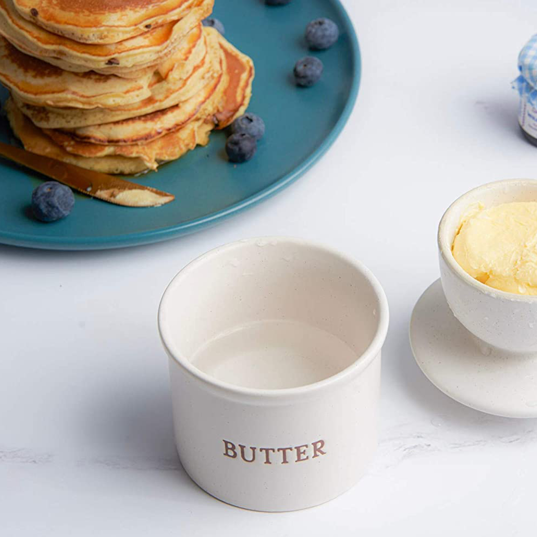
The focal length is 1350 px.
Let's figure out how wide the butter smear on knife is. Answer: approx. 0.9 cm
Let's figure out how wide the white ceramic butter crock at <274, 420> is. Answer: approx. 10.9 cm
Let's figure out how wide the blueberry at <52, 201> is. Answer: approx. 1.9 cm
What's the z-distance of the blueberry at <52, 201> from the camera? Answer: approx. 66.2 cm
